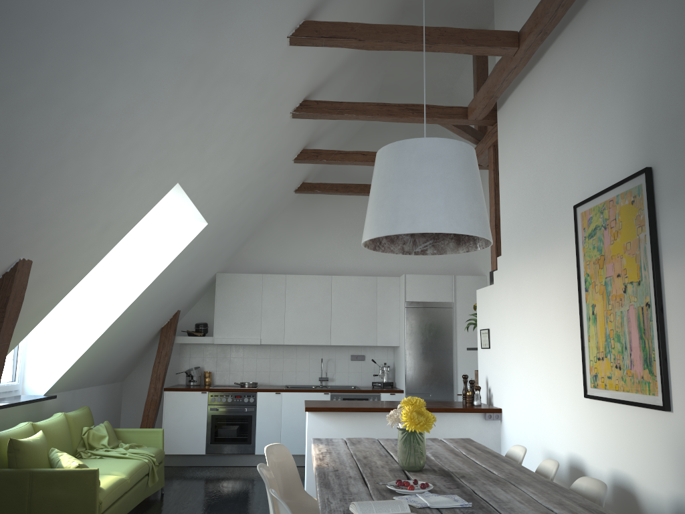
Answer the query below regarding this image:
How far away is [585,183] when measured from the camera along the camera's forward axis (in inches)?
144

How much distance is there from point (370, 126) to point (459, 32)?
4532mm

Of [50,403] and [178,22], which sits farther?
[50,403]

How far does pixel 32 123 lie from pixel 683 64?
291cm

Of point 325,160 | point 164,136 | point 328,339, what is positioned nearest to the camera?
point 164,136

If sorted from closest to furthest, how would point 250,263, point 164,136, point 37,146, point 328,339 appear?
point 37,146, point 164,136, point 328,339, point 250,263

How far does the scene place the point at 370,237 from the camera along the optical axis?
3.03m

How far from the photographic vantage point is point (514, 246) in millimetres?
4874

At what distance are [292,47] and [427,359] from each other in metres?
4.41

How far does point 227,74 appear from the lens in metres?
3.72

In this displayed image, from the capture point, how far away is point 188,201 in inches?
192

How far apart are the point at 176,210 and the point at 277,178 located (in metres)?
1.72

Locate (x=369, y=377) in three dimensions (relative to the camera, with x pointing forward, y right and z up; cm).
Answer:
(807, 37, -163)

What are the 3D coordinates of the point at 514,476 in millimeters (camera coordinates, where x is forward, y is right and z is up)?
(2936, 853, -1084)

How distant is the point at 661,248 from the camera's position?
9.40ft

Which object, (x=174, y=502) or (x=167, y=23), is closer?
(x=167, y=23)

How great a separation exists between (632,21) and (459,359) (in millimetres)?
4977

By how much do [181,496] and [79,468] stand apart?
1995mm

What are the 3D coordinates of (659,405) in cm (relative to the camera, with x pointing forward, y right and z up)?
(281, 150, -70)

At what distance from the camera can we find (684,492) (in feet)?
8.71

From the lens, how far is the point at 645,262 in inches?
116

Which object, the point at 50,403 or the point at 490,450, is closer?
the point at 490,450

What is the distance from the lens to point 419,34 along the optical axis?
4.11 m
